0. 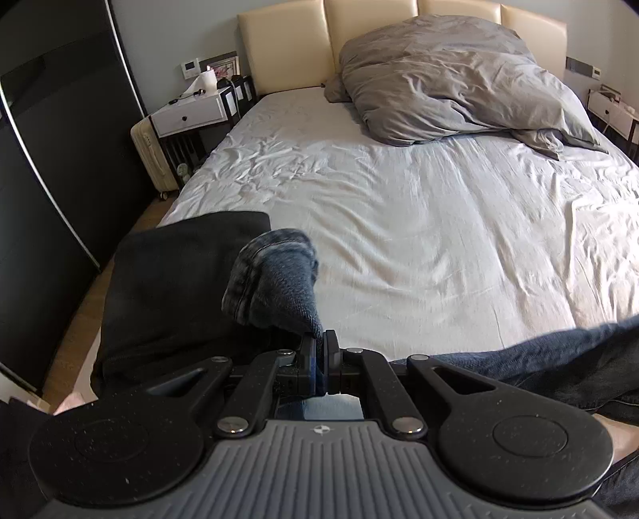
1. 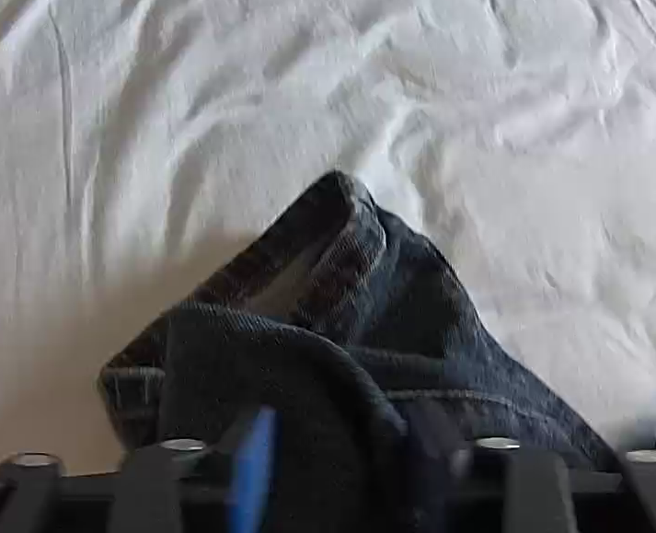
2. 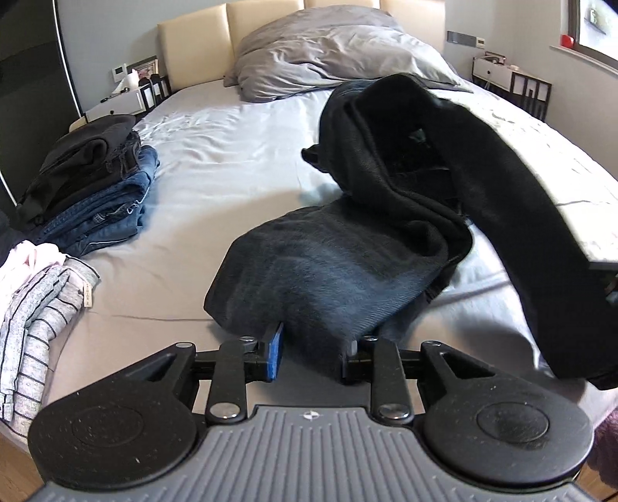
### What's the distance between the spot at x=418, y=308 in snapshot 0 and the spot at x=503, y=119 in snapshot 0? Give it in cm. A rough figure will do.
75

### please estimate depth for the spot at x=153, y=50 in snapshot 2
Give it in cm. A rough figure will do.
133

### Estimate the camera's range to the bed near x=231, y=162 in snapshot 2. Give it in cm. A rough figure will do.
56

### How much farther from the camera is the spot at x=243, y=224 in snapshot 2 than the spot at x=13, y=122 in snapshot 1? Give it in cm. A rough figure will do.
15

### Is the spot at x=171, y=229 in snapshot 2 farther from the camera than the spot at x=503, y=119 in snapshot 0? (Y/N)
N

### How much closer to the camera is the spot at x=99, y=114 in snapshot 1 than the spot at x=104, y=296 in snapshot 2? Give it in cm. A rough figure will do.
5

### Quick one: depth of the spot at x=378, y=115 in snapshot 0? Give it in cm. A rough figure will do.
79

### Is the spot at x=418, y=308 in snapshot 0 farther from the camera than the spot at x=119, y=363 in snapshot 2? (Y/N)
Y

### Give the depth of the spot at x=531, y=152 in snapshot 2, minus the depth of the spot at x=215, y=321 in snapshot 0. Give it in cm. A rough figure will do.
32

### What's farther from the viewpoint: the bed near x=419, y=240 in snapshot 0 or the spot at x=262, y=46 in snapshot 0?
spot at x=262, y=46 in snapshot 0

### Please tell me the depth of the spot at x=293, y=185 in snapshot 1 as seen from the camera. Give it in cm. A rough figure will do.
30

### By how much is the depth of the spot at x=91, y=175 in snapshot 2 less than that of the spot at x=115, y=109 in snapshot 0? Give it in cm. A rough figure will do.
93

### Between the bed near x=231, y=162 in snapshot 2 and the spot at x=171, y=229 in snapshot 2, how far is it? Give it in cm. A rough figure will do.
21

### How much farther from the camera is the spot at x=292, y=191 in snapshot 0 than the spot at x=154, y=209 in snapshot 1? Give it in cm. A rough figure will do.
41

